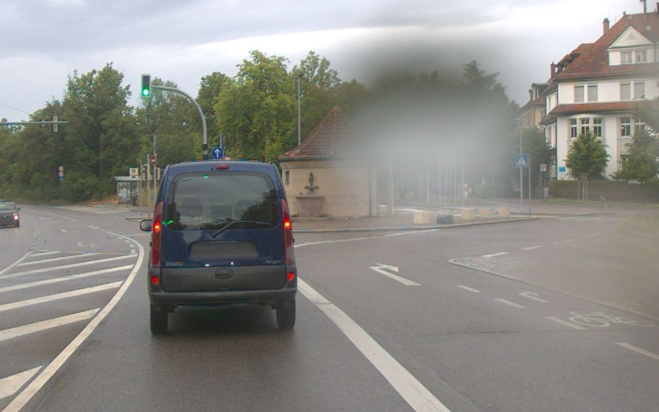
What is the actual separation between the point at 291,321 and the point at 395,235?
21.3 meters

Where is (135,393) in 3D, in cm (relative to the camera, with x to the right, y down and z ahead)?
(-188, 173, 864)

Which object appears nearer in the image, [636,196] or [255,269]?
[255,269]

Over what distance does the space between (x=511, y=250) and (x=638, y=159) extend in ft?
189

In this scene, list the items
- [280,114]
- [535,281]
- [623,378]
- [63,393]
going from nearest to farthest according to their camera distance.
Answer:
[63,393] → [623,378] → [535,281] → [280,114]

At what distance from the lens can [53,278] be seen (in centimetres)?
1763

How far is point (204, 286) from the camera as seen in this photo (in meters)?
8.93

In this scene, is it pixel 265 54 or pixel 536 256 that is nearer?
pixel 536 256

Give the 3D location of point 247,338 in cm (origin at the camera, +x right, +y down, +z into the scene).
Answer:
(-86, 132, 930)

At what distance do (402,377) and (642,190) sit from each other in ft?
242

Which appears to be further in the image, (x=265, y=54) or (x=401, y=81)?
(x=265, y=54)

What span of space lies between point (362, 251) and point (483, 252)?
3.22m

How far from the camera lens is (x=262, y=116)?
7026 cm

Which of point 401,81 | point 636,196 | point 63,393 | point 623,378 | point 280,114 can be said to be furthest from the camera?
point 636,196

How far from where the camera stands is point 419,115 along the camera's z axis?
6780 cm

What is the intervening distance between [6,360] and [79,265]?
1270 centimetres

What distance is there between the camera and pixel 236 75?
72250 millimetres

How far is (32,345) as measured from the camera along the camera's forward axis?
30.3 feet

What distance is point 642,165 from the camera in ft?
248

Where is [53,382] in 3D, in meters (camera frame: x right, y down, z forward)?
(-2.26, 1.38, 7.28)

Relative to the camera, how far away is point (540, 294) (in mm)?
13785

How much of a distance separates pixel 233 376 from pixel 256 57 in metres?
67.1

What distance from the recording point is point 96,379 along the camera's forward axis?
23.9ft
